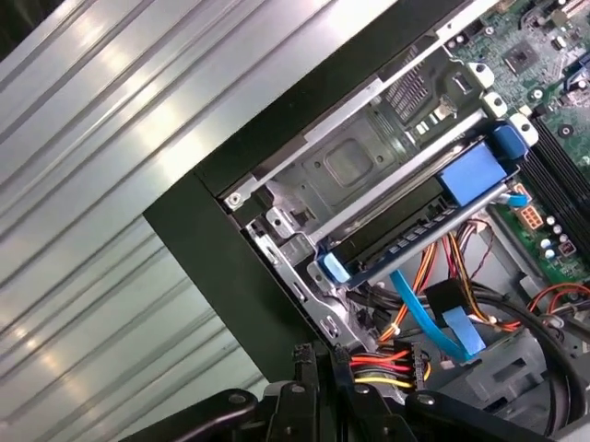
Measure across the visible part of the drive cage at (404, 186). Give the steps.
Actual size ≈ 13.8 cm
Edges: (282, 283), (507, 106)
Apparent size = √((507 − 282)² + (283 − 106)²) = 286 px
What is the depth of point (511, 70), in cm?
30.1
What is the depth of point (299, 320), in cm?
17.8
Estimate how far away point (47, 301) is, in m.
0.381
